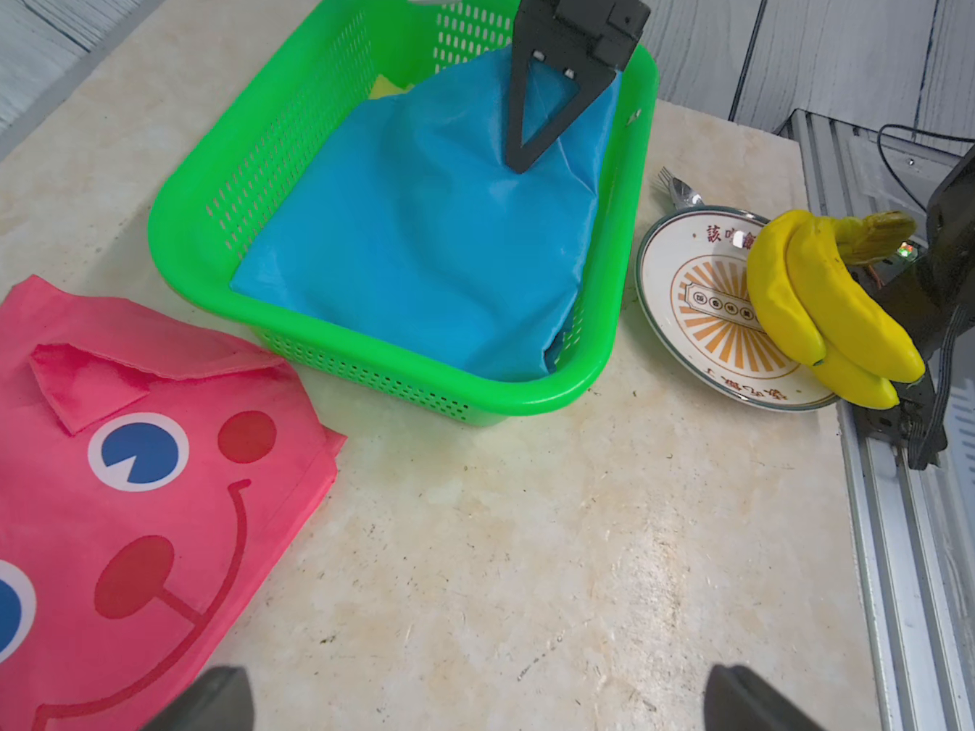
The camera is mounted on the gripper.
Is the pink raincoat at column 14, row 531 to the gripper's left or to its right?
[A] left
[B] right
[A] left
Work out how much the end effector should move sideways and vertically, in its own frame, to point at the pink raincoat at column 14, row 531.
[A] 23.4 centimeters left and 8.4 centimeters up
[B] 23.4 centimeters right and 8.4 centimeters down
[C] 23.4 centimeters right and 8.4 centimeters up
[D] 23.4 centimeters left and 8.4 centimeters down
[D] 23.4 centimeters left and 8.4 centimeters down
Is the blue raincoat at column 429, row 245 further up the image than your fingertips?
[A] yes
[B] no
[A] yes
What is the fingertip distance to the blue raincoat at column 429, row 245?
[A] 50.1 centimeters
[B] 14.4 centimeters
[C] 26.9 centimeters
[C] 26.9 centimeters
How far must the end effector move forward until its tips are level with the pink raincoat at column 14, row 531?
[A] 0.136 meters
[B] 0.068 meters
[A] 0.136 meters
